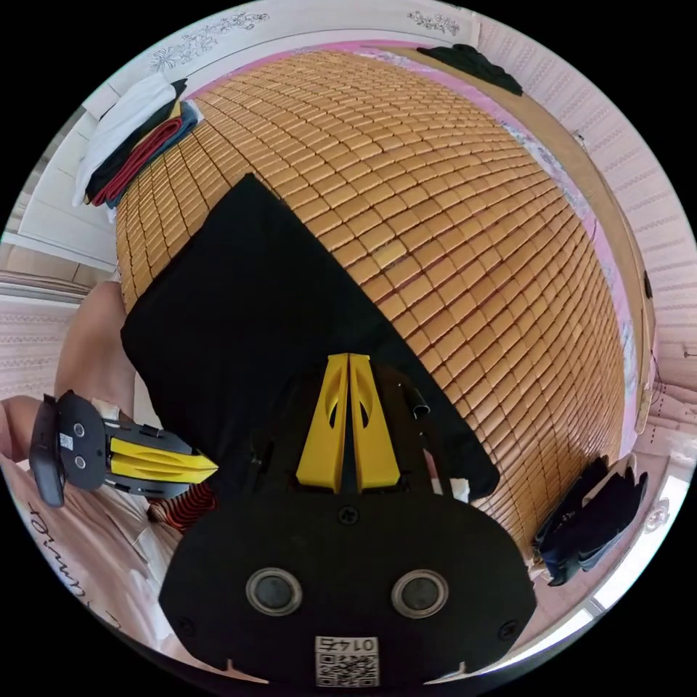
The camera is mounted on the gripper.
I want to know how far the point at column 202, row 448 is from the camera. Use cm. Answer in JSON.
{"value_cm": 19.4}
Range to the point at column 517, row 381? Use cm. Answer in JSON.
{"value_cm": 20.4}
depth of the point at column 201, row 231
Use cm. Answer in JSON.
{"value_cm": 17.8}
i need the depth for the point at column 276, row 192
Use cm. Answer in JSON.
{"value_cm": 18.3}
What is the depth value of the point at column 168, row 305? Use cm. Answer in JSON.
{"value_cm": 18.2}
What's the spatial distance between the point at column 202, row 448 and the point at column 316, row 318? Use cm. Answer in JSON.
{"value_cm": 20.6}
Estimate how far from the lens the point at column 316, row 318 is. Use cm. Answer in JSON.
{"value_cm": 18.8}
